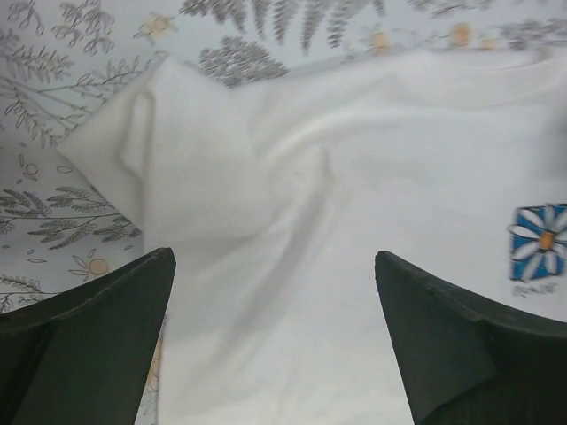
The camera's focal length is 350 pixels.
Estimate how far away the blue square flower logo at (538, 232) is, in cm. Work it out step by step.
True size ≈ 6.9 cm
Opposite edges: (537, 206), (540, 278)
Size in pixels = √((540 − 537)² + (278 − 206)²) = 72 px
Depth = focal length × true size ÷ size in pixels = 350 × 6.9 ÷ 72 = 33.5 cm
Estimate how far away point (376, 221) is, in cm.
26.6
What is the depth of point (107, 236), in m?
0.213
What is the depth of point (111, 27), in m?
0.199
